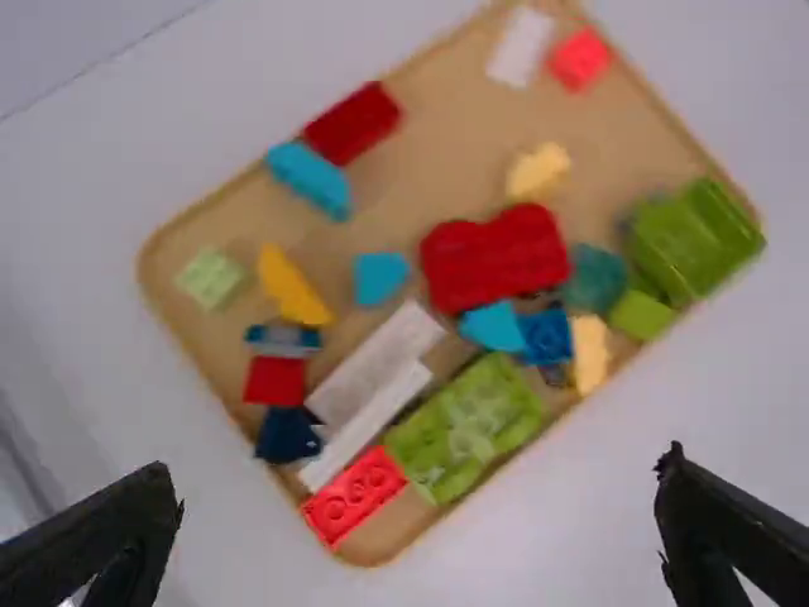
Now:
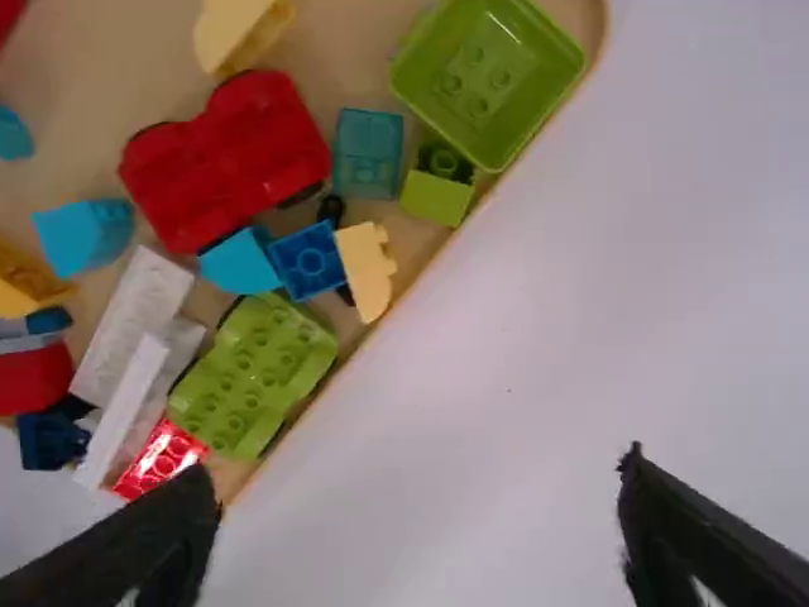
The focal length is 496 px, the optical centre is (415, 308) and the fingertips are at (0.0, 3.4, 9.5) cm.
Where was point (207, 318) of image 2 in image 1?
[437, 369]
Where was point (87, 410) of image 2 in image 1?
[316, 421]
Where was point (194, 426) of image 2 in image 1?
[408, 456]
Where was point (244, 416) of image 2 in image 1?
[452, 458]
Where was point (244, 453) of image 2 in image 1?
[444, 492]
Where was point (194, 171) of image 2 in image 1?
[475, 255]
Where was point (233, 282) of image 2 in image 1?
[491, 336]
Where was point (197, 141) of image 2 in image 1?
[484, 237]
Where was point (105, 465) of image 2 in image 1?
[333, 470]
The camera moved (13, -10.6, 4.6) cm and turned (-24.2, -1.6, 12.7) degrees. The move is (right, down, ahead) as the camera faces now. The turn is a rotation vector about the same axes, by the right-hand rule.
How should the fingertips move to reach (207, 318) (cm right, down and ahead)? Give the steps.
Same point in image 1: (437, 369)
Lens distortion: small
With the camera's turn undone = (437, 369) rotated by (24.2, 1.6, -12.7) degrees = (441, 148)
Parallax in x = 441 - 207 = 234 px
Pixels from centre = 441 - 415 = 26 px
Depth = (focal length * move right - pixels from centre * move ahead) / parallax = (496 * 13 - 26 * 4.6) / 234 = (6448 - 119.6) / 234 = 6328.4 / 234 = 27.0 cm
Right of the camera = (x - centre x) * depth / focal length = (207 - 415) * 27.0 / 496 = -11.3 cm
Down from the camera = (y - centre y) * depth / focal length = (318 - 308) * 27.0 / 496 = 0.5 cm
From the fingertips = (right, down, depth) - fingertips = (-11.3, 0.5, 27.0) - (0.0, 3.4, 9.5) = (-11.3, -2.9, 17.5) cm
Would the fingertips close on that exact spot? no
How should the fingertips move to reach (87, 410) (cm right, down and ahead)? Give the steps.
Same point in image 1: (316, 421)
Lens distortion: small
With the camera's turn undone = (316, 421) rotated by (24.2, 1.6, -12.7) degrees = (335, 227)
Parallax in x = 335 - 87 = 248 px
Pixels from centre = 335 - 415 = -80 px
Depth = (focal length * move right - pixels from centre * move ahead) / parallax = (496 * 13 - (-80) * 4.6) / 248 = (6448 - (-368)) / 248 = 6816 / 248 = 27.5 cm
Right of the camera ~ -18.4 cm
Down from the camera ~ 5.7 cm
From the fingertips = (right, down, depth) - fingertips = (-18.4, 5.7, 27.5) - (0.0, 3.4, 9.5) = (-18.4, 2.3, 18.0) cm
Would the fingertips close on that exact spot? no
